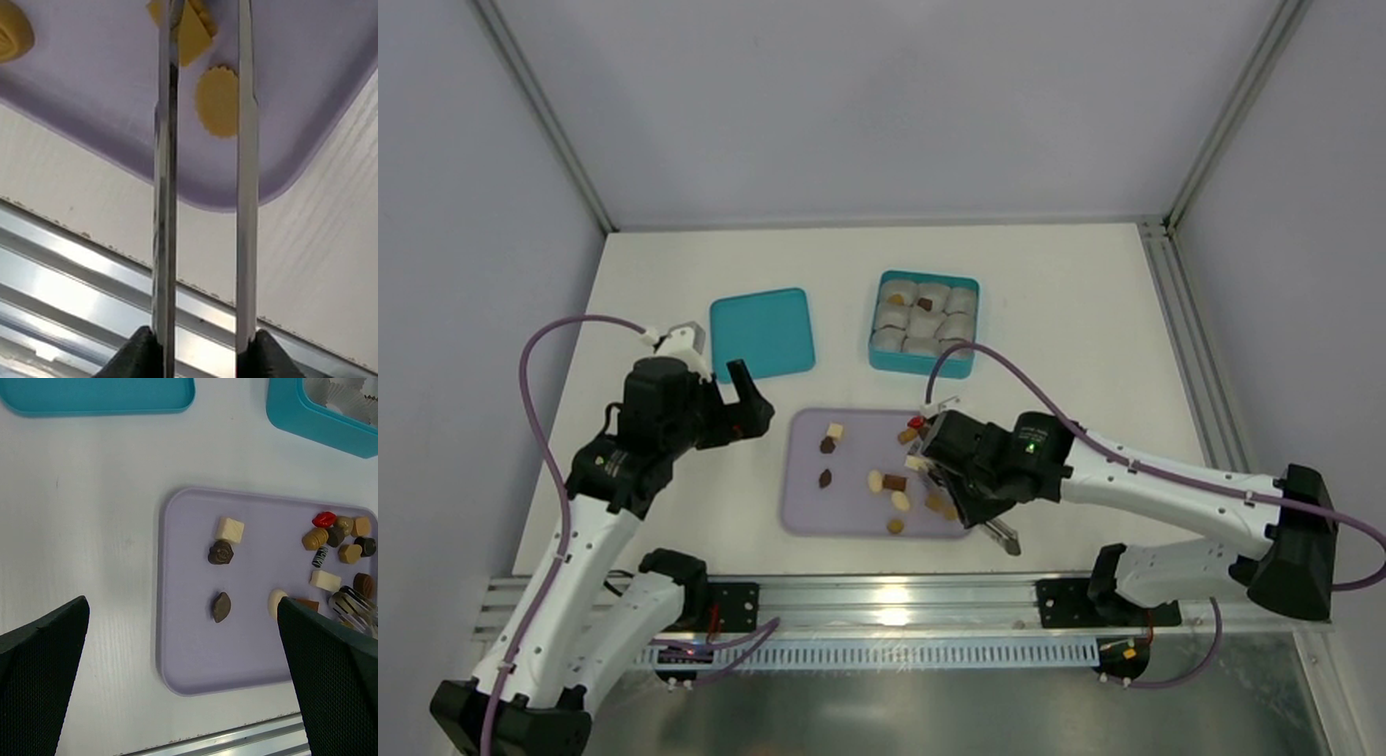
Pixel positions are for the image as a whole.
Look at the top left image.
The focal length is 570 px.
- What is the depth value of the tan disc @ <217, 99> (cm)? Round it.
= 20
